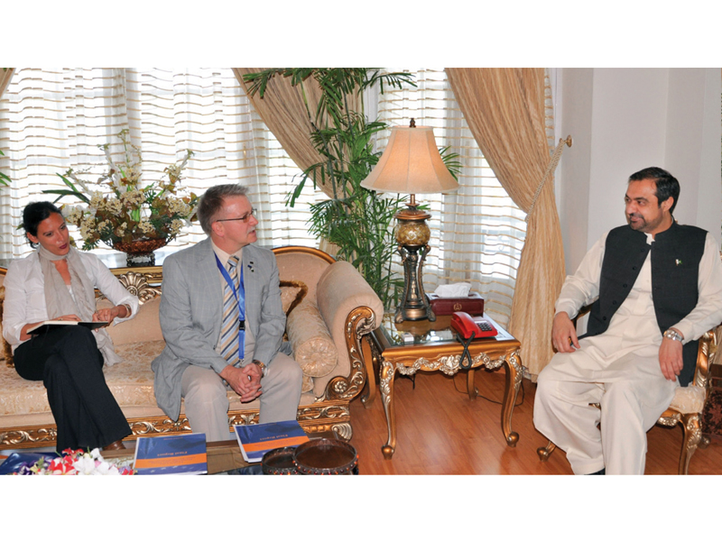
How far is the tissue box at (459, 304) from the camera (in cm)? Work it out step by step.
Opposite edges: (429, 303), (484, 303)
Real size across the line of sight ≈ 28.7 cm
Size in the image = 484 - 429 = 55 px
Focal length ≈ 630 px
Distance = focal length × real size / size in the image = 630 × 28.7 / 55 = 328.7 cm
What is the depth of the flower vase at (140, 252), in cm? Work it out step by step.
Opposite edges: (113, 245), (166, 242)
Real size across the line of sight ≈ 28.8 cm
Size in the image = √((166 - 113)² + (245 - 242)²) = 53 px
Distance = focal length × real size / size in the image = 630 × 28.8 / 53 = 342.3 cm
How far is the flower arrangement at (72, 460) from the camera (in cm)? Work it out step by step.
Opposite edges: (12, 472), (135, 472)
Real size across the line of sight ≈ 32.7 cm
Size in the image = 135 - 12 = 123 px
Distance = focal length × real size / size in the image = 630 × 32.7 / 123 = 167.5 cm
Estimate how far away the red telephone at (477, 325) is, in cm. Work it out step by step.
Opposite edges: (450, 321), (497, 334)
Real size across the line of sight ≈ 23.4 cm
Size in the image = √((497 - 450)² + (334 - 321)²) = 49 px
Distance = focal length × real size / size in the image = 630 × 23.4 / 49 = 300.9 cm
